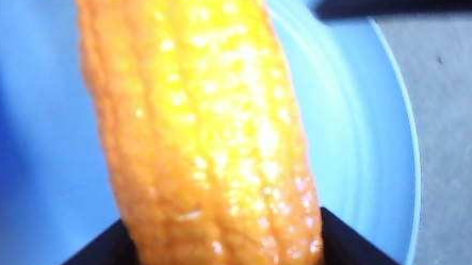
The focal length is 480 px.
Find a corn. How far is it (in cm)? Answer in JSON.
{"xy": [197, 116], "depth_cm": 9.0}
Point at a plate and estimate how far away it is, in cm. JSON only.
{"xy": [351, 159], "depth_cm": 32.0}
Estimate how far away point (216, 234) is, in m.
0.089
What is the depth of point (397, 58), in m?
0.364
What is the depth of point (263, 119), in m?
0.094
